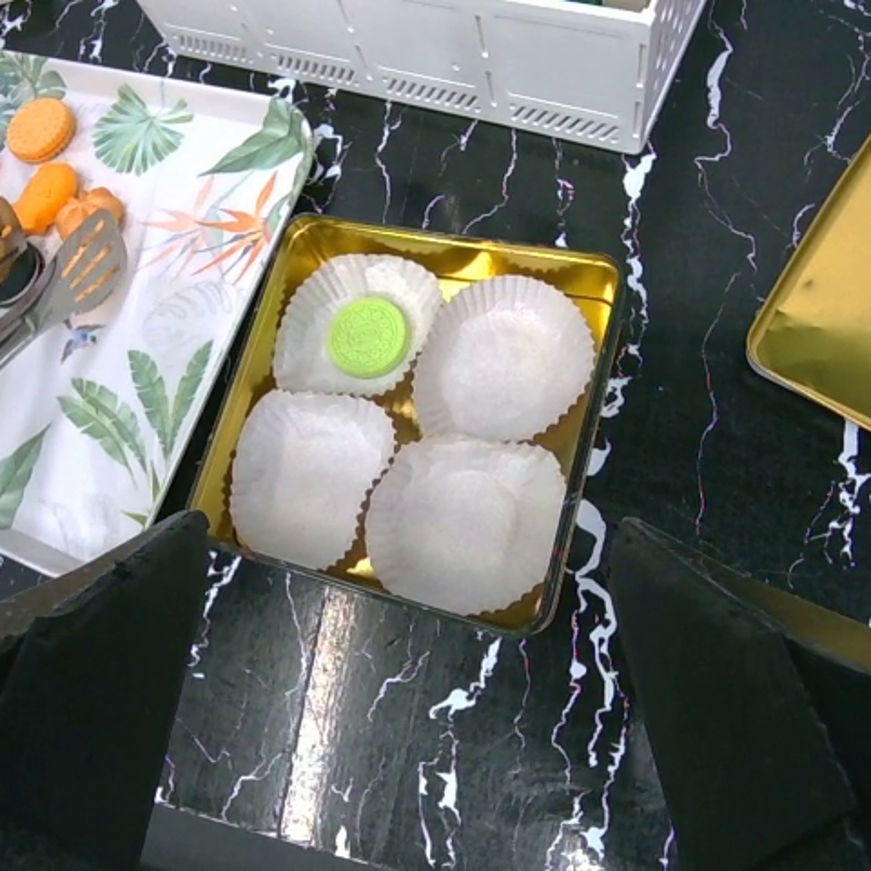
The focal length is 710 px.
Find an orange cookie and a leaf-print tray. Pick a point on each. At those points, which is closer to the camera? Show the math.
Orange cookie: at (40, 131), depth ≈ 46.9 cm
Leaf-print tray: at (51, 467), depth ≈ 41.3 cm
Compare the depths: 41.3 < 46.9
Answer: leaf-print tray
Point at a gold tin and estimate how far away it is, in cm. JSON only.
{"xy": [866, 327], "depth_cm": 32.5}
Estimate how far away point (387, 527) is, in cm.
34.2
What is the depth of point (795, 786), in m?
0.076
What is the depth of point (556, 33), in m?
0.323
